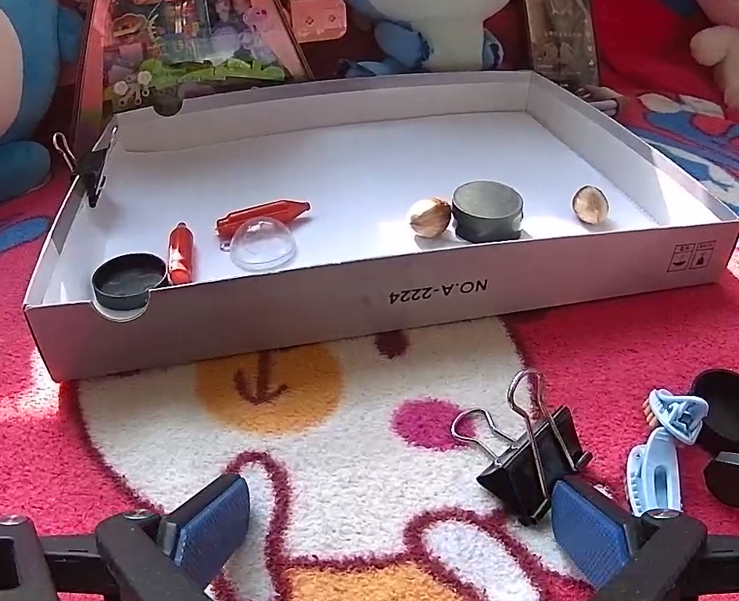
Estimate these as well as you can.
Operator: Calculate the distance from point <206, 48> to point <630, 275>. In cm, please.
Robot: 30.9 cm
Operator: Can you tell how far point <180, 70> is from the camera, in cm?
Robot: 36.9 cm
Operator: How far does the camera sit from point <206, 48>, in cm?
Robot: 36.7 cm
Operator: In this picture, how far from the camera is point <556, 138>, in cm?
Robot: 37.8 cm
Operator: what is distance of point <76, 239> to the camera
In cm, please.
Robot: 24.5 cm
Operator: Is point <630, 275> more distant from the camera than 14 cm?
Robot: Yes
